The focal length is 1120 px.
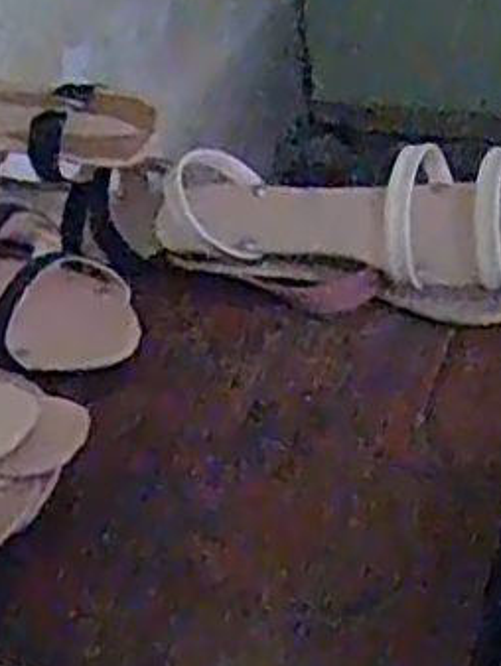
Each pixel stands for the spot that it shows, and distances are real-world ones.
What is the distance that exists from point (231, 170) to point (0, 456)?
22.2cm

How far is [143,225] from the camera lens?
2.052ft

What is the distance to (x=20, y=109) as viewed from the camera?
0.648m

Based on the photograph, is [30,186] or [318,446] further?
[30,186]

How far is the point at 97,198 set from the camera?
2.071ft

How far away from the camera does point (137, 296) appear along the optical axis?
618 mm

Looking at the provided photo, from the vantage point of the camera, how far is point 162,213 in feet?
2.025

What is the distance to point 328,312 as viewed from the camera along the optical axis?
0.610m

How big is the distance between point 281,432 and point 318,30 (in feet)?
2.183

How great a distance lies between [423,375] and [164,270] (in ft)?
0.519

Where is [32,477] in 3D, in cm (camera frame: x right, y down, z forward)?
(-9.5, 6.4, 50.1)

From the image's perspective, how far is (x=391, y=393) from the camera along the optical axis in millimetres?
565

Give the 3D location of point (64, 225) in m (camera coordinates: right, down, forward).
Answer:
(-0.105, -0.061, 0.647)

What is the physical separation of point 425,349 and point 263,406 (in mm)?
90

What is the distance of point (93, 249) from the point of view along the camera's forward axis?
2.108 feet

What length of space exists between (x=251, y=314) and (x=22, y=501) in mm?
174

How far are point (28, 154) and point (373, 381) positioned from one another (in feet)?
0.758

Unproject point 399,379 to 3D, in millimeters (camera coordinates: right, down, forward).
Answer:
(76, 24, 570)

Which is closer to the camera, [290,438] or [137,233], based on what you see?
[290,438]

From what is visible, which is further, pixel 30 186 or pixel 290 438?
pixel 30 186

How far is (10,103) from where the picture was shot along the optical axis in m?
0.657
